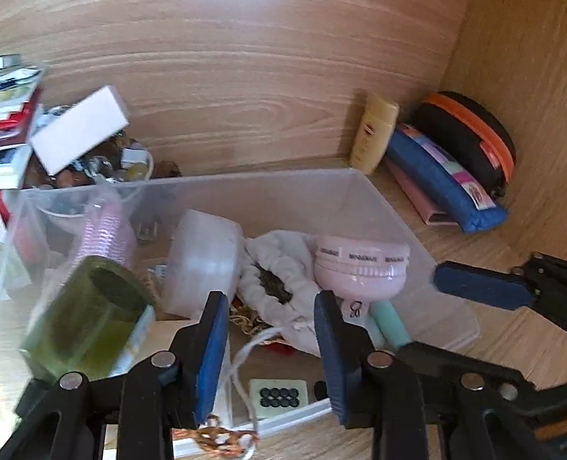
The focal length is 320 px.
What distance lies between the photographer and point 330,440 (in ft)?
0.542

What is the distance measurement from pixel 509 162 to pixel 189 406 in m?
0.409

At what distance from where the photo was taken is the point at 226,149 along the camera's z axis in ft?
1.094

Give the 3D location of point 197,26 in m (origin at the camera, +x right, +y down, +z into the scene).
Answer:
(-0.074, -0.179, 0.227)

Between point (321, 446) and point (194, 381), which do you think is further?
point (321, 446)

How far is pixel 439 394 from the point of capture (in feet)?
0.223

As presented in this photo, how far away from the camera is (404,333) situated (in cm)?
20.1

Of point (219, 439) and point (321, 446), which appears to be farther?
point (321, 446)

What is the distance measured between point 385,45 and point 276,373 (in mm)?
373

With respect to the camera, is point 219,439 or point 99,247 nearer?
point 219,439

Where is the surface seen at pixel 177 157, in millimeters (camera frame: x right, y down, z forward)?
(-111, -76, 311)

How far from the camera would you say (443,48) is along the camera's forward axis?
359 mm

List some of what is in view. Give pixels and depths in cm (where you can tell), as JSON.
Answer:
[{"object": "green bottle", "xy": [88, 318], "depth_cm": 9.3}, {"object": "pink hair roller", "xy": [106, 231], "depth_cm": 14.8}, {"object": "white drawstring pouch", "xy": [274, 269], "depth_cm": 18.7}, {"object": "pink round case", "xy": [361, 266], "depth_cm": 17.5}, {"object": "white round tub", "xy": [203, 257], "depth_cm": 15.8}, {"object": "clear plastic bin", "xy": [354, 196]}]

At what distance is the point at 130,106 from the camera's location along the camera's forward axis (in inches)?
9.78

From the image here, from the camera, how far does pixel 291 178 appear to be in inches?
9.04

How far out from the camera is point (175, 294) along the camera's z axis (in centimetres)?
15.2

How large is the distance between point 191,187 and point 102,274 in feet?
0.348

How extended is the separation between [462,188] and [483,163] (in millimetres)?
53
